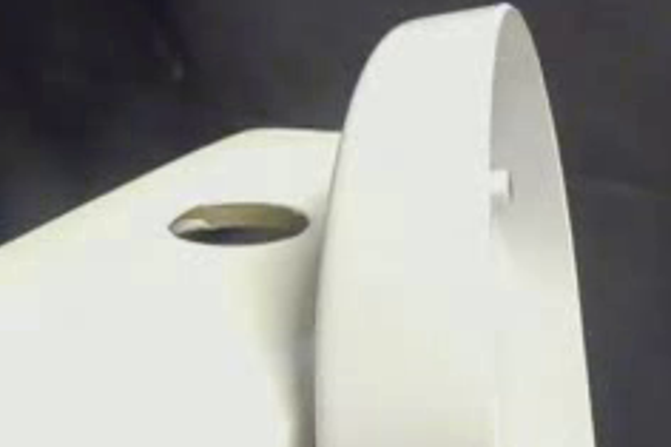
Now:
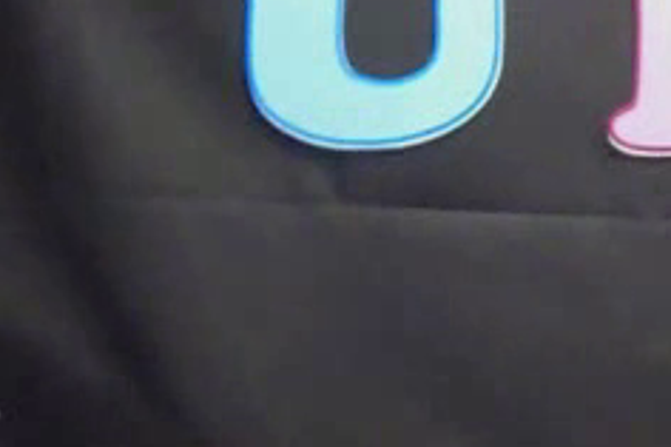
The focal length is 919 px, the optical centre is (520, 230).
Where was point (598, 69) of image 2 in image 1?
out of view
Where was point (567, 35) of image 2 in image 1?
out of view
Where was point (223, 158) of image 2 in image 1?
out of view
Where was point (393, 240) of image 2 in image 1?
out of view
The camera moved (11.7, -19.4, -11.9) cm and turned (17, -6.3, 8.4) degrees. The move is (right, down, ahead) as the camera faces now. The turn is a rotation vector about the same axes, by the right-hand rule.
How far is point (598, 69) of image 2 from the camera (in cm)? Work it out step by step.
In image 1: out of view, so can't triangulate
Depth ≈ 93.7 cm
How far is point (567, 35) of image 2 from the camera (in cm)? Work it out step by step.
In image 1: out of view, so can't triangulate
Depth ≈ 94.0 cm
